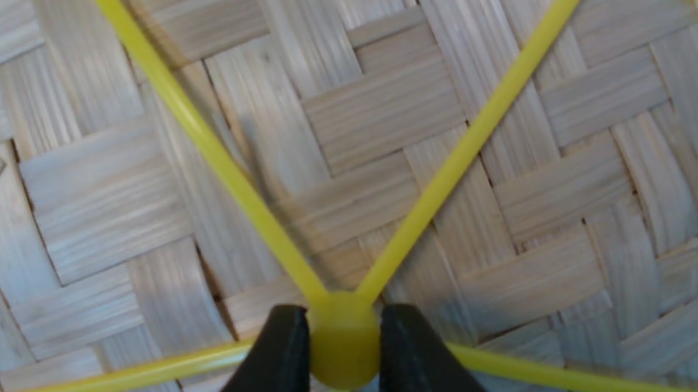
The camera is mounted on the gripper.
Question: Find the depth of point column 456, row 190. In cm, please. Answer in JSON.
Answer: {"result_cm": 13}

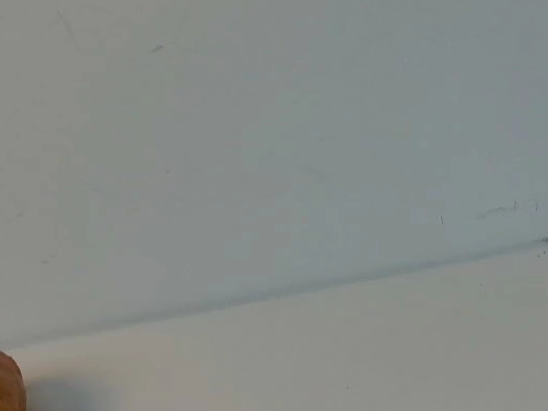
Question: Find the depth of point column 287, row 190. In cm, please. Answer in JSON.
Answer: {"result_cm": 59}

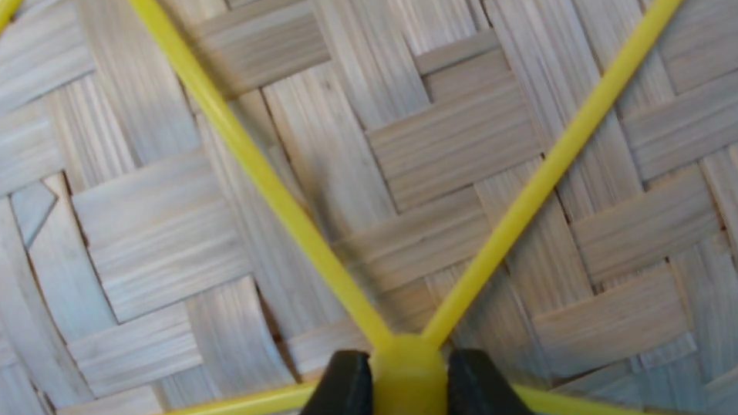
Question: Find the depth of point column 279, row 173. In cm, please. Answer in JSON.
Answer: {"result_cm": 13}

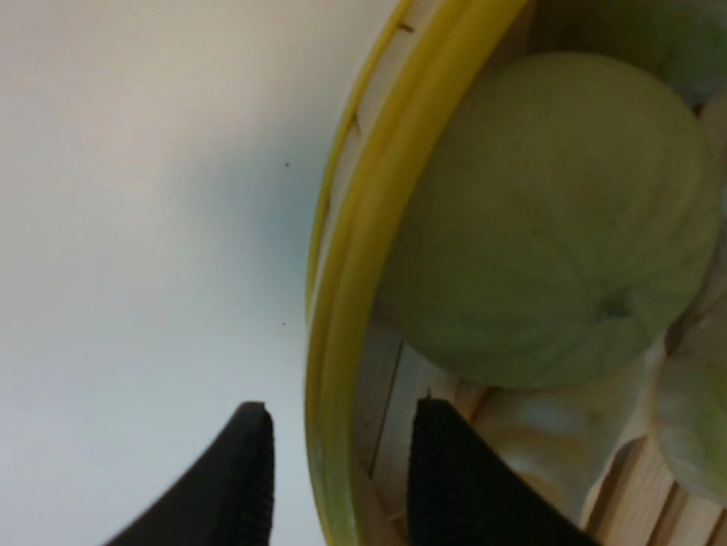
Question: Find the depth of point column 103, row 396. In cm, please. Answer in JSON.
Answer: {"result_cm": 16}

